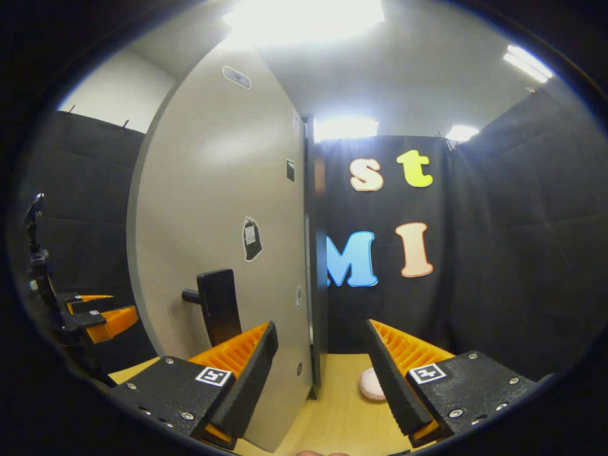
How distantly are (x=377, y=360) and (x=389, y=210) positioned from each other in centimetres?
98.7

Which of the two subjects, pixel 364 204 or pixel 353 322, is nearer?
pixel 353 322

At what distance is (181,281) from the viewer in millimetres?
135

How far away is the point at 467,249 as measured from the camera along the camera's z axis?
722mm

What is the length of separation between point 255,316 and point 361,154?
1212mm

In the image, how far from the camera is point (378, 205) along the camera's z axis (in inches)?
39.37

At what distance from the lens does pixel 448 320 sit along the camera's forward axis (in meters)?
0.73

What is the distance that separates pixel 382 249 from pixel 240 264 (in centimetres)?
83.4

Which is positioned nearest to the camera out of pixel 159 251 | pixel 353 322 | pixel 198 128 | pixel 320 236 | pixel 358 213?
pixel 159 251

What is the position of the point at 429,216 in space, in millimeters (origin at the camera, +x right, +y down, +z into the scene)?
(655, -70, 900)

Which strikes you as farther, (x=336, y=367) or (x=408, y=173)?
(x=408, y=173)

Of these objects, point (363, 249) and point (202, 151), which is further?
point (363, 249)

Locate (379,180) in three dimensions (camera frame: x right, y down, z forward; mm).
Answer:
(427, -308, 1054)

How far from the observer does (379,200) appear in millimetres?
1010

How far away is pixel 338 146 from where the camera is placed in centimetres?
121.9

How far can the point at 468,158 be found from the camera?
74.1 centimetres

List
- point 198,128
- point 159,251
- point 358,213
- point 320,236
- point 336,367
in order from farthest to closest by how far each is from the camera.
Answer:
point 358,213 > point 336,367 > point 320,236 > point 198,128 > point 159,251

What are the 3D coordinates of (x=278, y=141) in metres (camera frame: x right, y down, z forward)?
(-0.047, -0.177, 0.331)

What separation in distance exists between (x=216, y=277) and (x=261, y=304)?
0.13 metres

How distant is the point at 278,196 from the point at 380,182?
89.6cm

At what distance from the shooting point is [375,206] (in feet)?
3.29

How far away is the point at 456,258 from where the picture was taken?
0.78 m

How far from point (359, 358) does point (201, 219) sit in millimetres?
858
